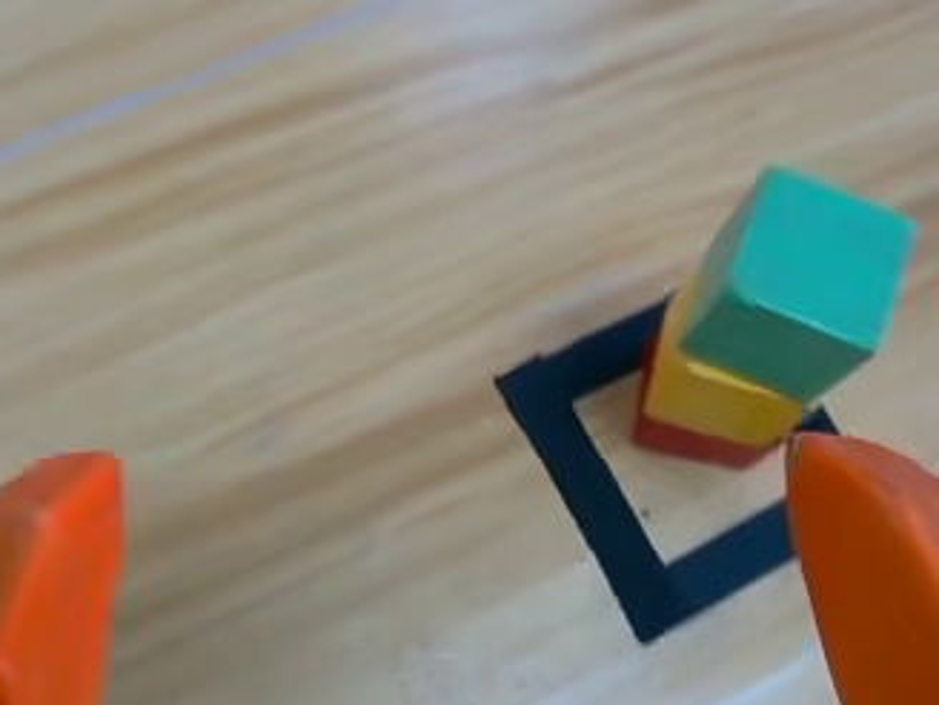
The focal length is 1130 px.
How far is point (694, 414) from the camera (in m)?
0.347
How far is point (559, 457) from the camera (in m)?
0.386
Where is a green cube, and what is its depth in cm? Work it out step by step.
Position in the image: (800, 282)
Endpoints: (760, 382), (837, 191)
Size in pixels = √((837 - 760)² + (382 - 191)²) = 206 px
Actual size ≈ 5.4 cm
Distance = focal length · actual size / size in pixels = 1130 · 5.4 / 206 = 29.6 cm
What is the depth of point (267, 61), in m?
0.426
